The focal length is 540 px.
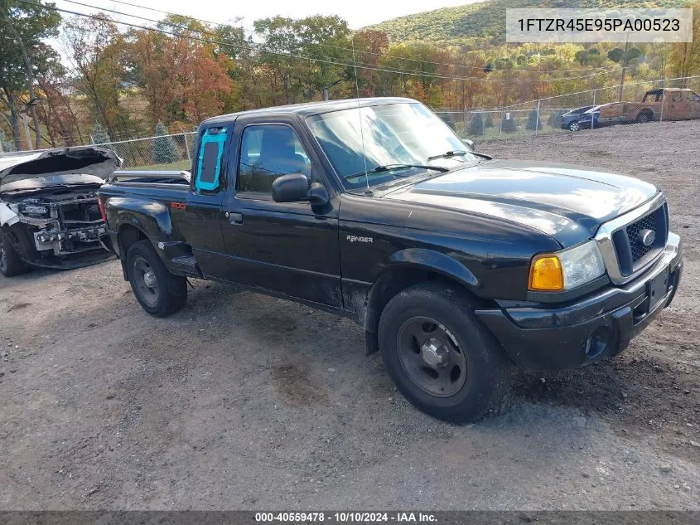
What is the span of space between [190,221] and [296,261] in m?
1.43

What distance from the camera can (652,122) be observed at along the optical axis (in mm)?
22844

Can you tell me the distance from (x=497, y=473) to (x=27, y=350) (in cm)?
486

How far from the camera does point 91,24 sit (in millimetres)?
39281

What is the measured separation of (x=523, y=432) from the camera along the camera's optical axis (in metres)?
3.22

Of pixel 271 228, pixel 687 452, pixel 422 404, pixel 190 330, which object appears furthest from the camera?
pixel 190 330

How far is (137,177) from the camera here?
6910 mm

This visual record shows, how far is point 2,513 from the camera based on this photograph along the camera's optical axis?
311 cm

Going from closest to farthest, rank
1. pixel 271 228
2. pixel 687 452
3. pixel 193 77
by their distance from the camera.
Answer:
pixel 687 452 < pixel 271 228 < pixel 193 77

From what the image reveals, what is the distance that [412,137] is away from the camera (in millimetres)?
4344

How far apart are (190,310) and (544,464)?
423cm

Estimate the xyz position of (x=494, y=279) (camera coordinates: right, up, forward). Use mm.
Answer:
(793, -91, 2955)

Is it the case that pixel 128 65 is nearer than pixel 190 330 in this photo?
No

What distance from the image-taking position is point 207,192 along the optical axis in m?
4.76

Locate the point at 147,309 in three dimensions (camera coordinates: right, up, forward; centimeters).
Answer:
(-225, -52, 596)

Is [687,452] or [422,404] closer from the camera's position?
[687,452]

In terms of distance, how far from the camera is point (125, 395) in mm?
4320

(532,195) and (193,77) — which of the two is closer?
(532,195)

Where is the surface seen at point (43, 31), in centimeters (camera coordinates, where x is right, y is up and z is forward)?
(-2111, 1586, 3697)

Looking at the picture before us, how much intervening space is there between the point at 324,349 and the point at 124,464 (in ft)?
6.03

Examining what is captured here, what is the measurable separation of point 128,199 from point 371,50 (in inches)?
1532

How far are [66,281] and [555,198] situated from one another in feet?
23.9

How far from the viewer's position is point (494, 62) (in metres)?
54.1
